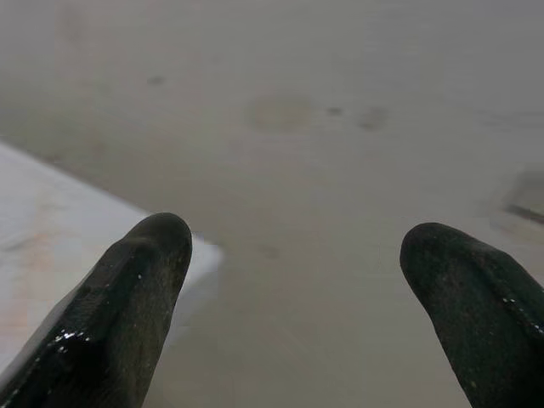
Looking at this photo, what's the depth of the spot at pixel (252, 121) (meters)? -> around 0.397 meters
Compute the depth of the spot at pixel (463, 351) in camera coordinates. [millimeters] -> around 75 millimeters
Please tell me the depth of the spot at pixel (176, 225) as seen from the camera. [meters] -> around 0.095 meters
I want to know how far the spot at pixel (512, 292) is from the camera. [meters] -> around 0.064 meters
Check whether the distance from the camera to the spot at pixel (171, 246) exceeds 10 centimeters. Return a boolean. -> false
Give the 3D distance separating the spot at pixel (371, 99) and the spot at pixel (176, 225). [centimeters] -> around 29.4 centimeters
